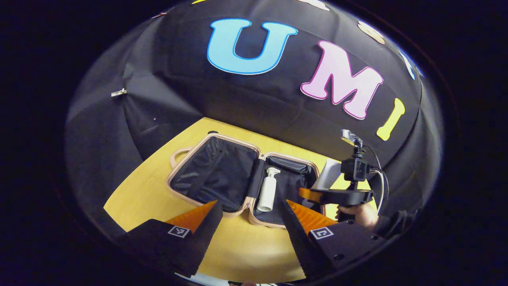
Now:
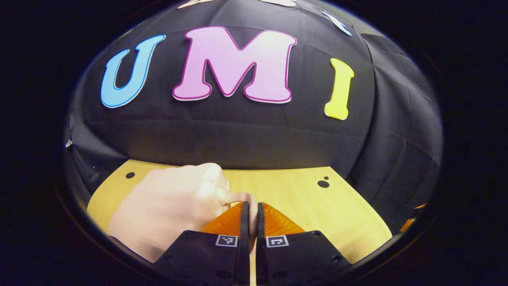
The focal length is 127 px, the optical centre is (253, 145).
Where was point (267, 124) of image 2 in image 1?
[344, 128]
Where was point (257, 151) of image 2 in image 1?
[329, 141]
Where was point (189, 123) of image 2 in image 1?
[300, 110]
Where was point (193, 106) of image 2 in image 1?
[310, 100]
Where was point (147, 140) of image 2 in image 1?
[252, 108]
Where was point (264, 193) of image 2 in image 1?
[322, 171]
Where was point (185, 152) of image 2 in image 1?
[282, 127]
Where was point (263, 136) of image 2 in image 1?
[338, 134]
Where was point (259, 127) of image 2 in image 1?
[339, 128]
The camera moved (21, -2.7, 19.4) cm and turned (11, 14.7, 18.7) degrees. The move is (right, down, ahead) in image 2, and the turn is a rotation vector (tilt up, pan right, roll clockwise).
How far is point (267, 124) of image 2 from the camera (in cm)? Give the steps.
In image 1: (344, 128)
Lens distortion: too large to triangulate
Depth: about 38.6 cm
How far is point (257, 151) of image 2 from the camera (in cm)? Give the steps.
In image 1: (329, 141)
Lens distortion: too large to triangulate
Depth: about 44.8 cm
